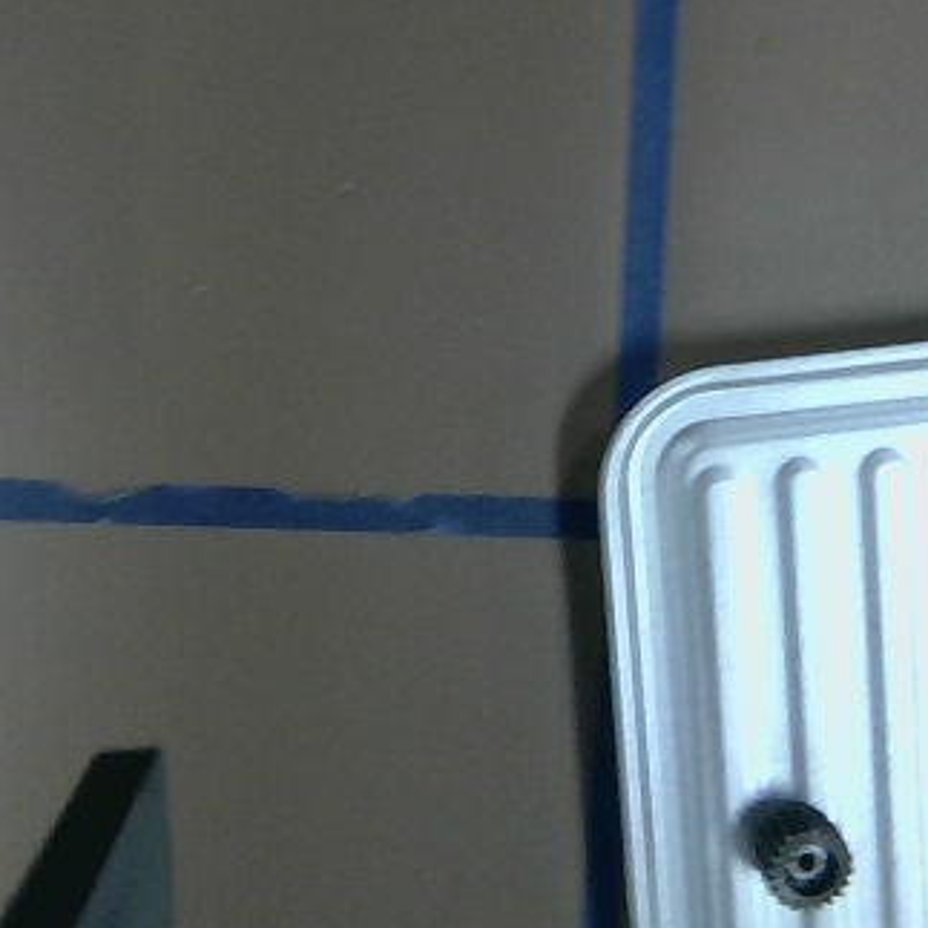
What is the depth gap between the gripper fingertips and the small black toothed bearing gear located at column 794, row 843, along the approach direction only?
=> approx. 15 centimeters
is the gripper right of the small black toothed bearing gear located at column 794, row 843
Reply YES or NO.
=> NO
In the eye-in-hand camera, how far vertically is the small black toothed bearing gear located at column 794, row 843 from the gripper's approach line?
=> down: 9 centimeters
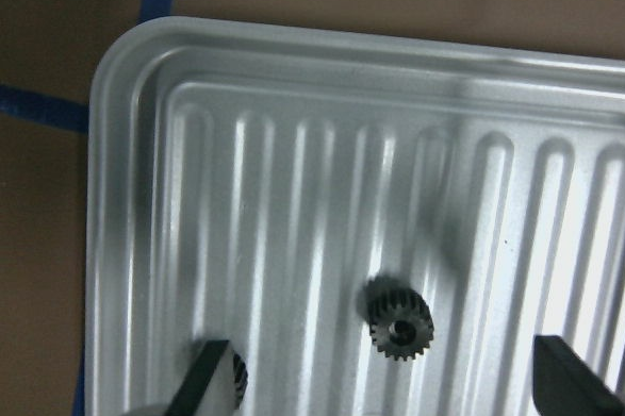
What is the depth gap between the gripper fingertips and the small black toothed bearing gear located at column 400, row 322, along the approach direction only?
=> approx. 1 centimeter
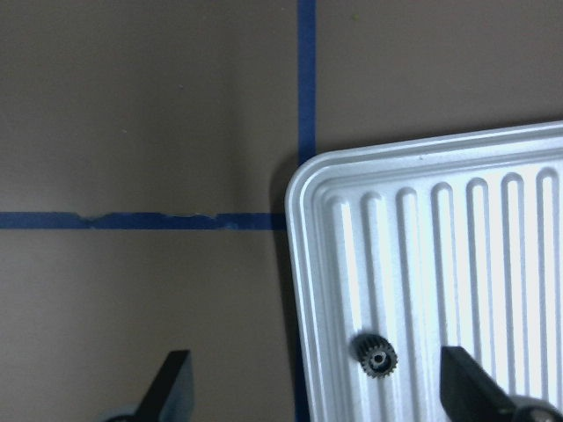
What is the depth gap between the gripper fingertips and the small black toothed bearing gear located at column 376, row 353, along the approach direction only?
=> approx. 8 centimeters
